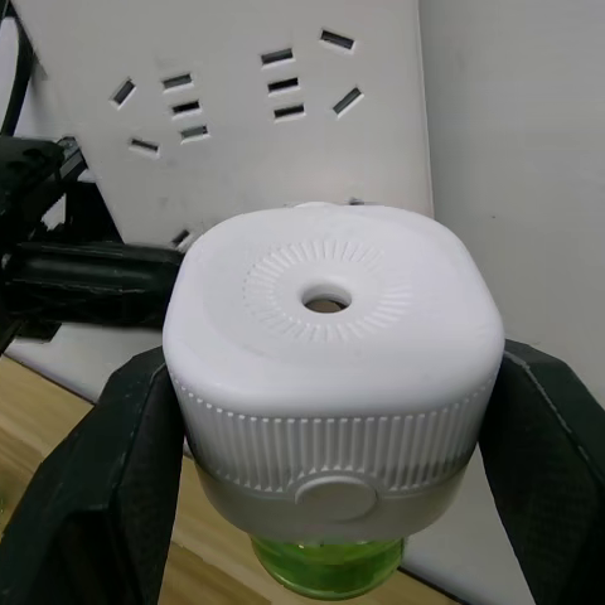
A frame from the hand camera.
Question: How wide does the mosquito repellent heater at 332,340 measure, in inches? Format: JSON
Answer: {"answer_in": 2.0}

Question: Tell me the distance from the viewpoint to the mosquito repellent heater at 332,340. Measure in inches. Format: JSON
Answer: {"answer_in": 3.0}

